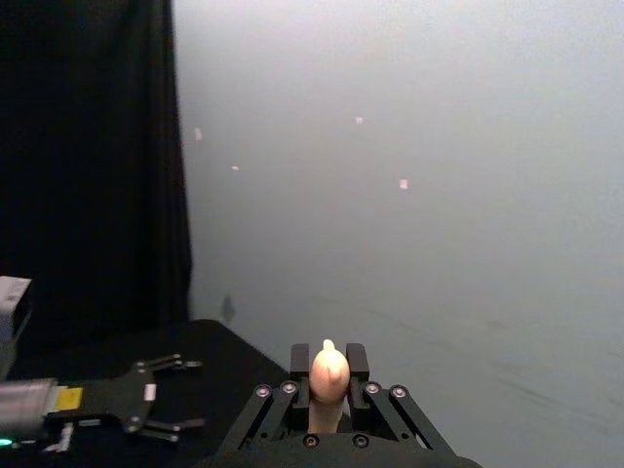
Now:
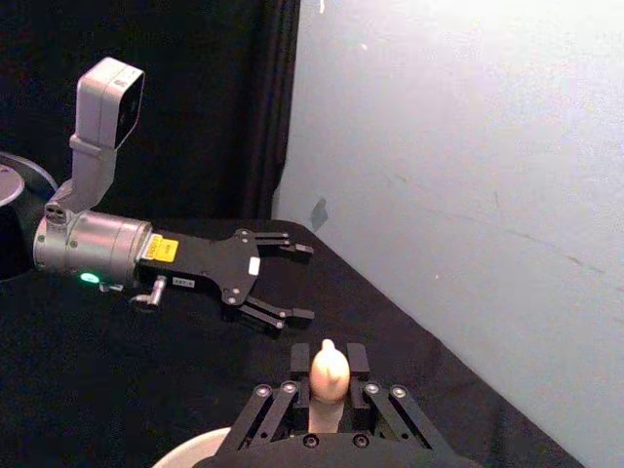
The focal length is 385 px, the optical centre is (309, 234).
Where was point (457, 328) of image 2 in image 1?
hidden
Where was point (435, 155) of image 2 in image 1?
[300, 253]
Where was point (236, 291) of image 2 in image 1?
[135, 418]
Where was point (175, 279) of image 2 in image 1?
[81, 422]
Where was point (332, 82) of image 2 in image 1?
[217, 195]
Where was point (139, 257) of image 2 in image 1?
[47, 412]
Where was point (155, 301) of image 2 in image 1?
[64, 448]
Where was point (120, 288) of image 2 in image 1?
[34, 440]
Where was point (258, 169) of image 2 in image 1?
[168, 276]
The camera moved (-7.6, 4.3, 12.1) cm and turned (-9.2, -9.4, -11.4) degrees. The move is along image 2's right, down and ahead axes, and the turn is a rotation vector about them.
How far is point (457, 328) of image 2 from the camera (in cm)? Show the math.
Same point in image 1: hidden, so can't triangulate
Depth ≈ 49.5 cm
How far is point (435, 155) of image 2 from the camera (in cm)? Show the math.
Same point in image 1: (300, 253)
Lens distortion: small
Corrected for the turn = (300, 253) rotated by (9.2, 9.4, 11.4) degrees = (366, 195)
Disparity in x = 366 − 435 = -69 px
Pixels from centre = 366 − 309 = 57 px
Depth = (focal length × move right − pixels from centre × move ahead) ÷ disparity = (385 × (-7.6) − 57 × 12.1) ÷ (-69) = (-2926 − 689.7) ÷ (-69) = -3615.7 ÷ (-69) = 52.4 cm
